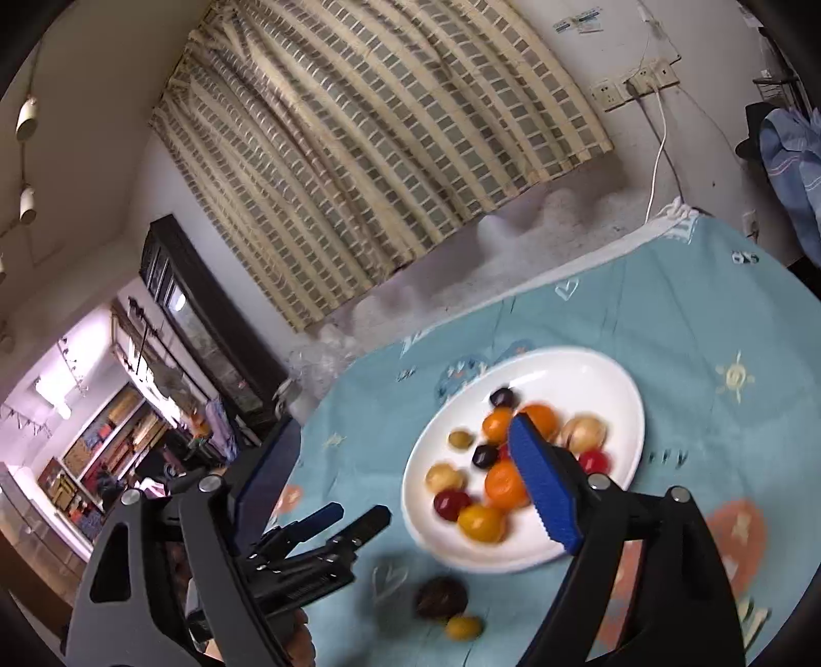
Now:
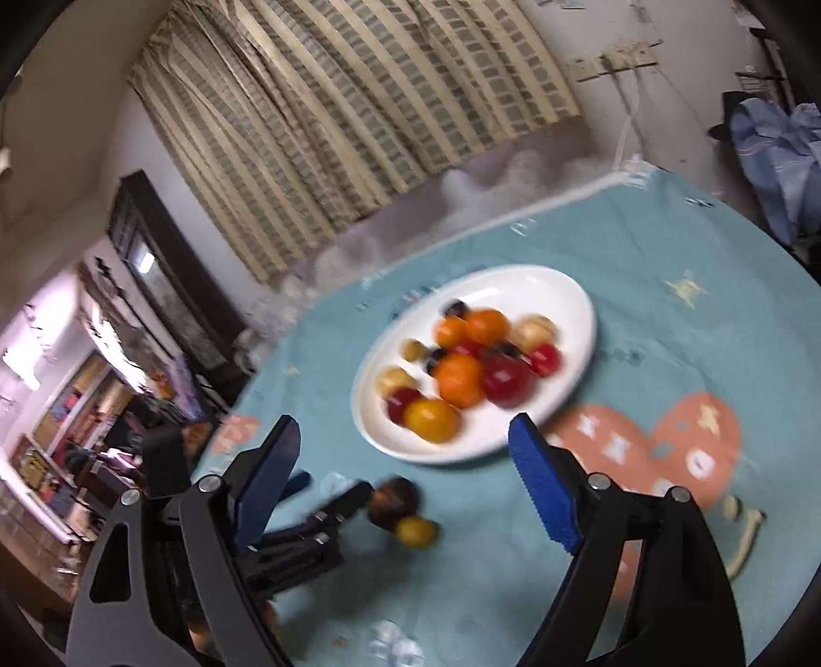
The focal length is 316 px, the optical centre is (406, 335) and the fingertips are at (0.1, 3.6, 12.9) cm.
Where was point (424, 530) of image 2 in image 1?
[470, 627]
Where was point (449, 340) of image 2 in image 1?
[498, 435]
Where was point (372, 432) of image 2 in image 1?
[420, 531]
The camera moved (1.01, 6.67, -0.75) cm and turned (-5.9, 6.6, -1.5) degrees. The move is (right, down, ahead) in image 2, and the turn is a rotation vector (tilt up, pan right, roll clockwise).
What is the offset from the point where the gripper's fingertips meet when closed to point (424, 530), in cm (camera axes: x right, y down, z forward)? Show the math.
Match in image 1: (470, 627)
Lens distortion: too large to triangulate
Depth by eye: about 18.8 cm
Right of the camera: about 1.2 cm
Down from the camera: about 13.5 cm
From the fingertips = (right, down, depth) - fingertips = (1.2, 13.5, 18.8) - (0.1, 3.6, 12.9) = (1.1, 9.9, 5.9) cm
Between the fingers? no
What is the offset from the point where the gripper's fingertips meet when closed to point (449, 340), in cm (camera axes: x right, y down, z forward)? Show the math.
Match in image 1: (498, 435)
Lens distortion: too large to triangulate
Depth by eye: about 32.7 cm
Right of the camera = (x - centre x) * depth / focal length = (449 - 406) * 32.7 / 316 = 4.4 cm
Down from the camera = (y - centre y) * depth / focal length = (340 - 335) * 32.7 / 316 = 0.5 cm
From the fingertips = (right, down, depth) - fingertips = (4.4, 0.5, 32.7) - (0.1, 3.6, 12.9) = (4.3, -3.1, 19.8) cm
Between the fingers? no
